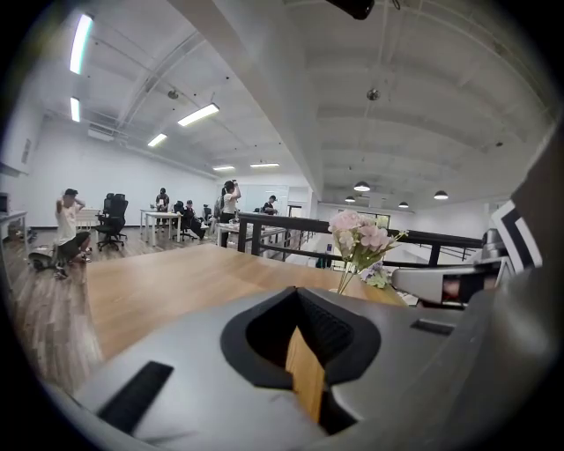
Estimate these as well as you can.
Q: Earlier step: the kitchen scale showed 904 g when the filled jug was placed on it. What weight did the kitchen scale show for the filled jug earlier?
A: The scale showed 904 g.
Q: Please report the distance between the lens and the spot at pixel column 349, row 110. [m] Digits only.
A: 2.3
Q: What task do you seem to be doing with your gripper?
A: Possibly handling or arranging flowers
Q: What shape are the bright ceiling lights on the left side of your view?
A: Long and rectangular
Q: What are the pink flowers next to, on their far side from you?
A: A black railing
